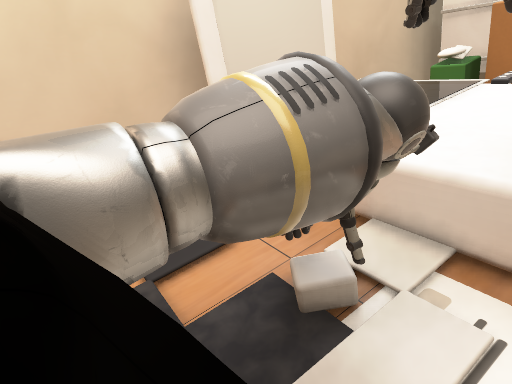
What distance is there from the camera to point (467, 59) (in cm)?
133.4

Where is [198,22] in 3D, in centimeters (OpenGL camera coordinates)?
(-15.2, 44.9, -88.6)

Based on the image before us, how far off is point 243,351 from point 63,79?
88.5 centimetres

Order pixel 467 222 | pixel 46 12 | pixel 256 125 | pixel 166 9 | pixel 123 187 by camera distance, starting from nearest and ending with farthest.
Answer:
1. pixel 123 187
2. pixel 256 125
3. pixel 467 222
4. pixel 46 12
5. pixel 166 9

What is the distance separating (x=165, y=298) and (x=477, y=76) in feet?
4.954

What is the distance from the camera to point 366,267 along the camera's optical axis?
0.489 m

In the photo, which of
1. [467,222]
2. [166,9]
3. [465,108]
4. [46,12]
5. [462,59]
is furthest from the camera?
[462,59]

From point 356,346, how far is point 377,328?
36mm

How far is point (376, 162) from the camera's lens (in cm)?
19.7

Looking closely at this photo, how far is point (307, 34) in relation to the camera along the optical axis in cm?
109.3

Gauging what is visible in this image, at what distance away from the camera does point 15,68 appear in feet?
2.806

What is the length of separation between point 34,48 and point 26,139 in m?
0.948

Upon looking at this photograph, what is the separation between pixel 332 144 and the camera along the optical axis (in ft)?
0.589

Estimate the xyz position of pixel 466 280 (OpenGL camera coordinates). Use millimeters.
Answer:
(283, -119, -449)

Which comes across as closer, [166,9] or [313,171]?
[313,171]

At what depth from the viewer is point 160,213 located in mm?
145

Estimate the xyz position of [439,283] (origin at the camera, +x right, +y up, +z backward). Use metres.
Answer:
(0.247, -0.123, -0.449)

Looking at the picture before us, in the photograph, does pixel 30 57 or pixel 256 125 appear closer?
pixel 256 125

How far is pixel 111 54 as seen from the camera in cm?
97.1

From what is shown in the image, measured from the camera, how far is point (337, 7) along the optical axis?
4.604 feet

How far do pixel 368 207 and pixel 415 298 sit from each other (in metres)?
0.208

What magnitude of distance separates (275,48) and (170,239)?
996 mm
